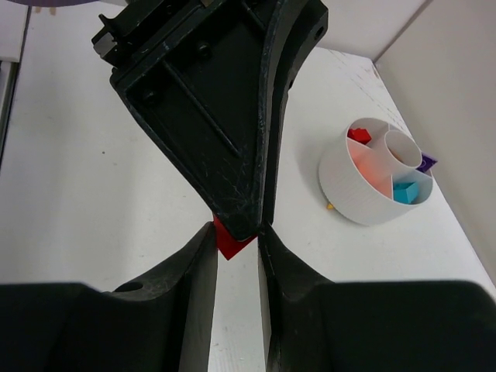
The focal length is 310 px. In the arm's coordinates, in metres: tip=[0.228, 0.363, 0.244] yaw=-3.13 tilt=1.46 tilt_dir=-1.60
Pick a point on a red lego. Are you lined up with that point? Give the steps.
Red lego: pixel (360, 135)
Going straight down, the gripper lands at: (238, 227)
Offset right in the picture ≈ 0.220 m
Offset up in the picture ≈ 0.233 m
Picture right, in the arm's axes = (cos(yaw), sin(yaw)) = (cos(-3.13), sin(-3.13)) = (-1.000, -0.012)
Picture up, in the arm's axes = (-sin(yaw), cos(yaw)) = (0.012, -1.000)
Move = offset right × picture right + offset up × picture up = 0.220 × (-1.000, -0.012) + 0.233 × (0.012, -1.000) = (-0.217, -0.236) m
Goal = tip + move = (0.228, 0.363) + (-0.217, -0.236) = (0.011, 0.127) m
Distance to move = √((-0.217)² + (-0.236)²) = 0.321 m
Lined up (within 0.02 m)? 0.321 ≥ 0.02, so no
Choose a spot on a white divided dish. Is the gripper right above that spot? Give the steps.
White divided dish: pixel (359, 173)
Going straight down, the gripper lands at: (238, 227)
Offset right in the picture ≈ 0.201 m
Offset up in the picture ≈ 0.163 m
Picture right, in the arm's axes = (cos(yaw), sin(yaw)) = (cos(-3.13), sin(-3.13)) = (-1.000, -0.012)
Picture up, in the arm's axes = (-sin(yaw), cos(yaw)) = (0.012, -1.000)
Move = offset right × picture right + offset up × picture up = 0.201 × (-1.000, -0.012) + 0.163 × (0.012, -1.000) = (-0.199, -0.165) m
Goal = tip + move = (0.228, 0.363) + (-0.199, -0.165) = (0.029, 0.198) m
Distance to move = √((-0.199)² + (-0.165)²) = 0.259 m
Lined up (within 0.02 m)? 0.259 ≥ 0.02, so no
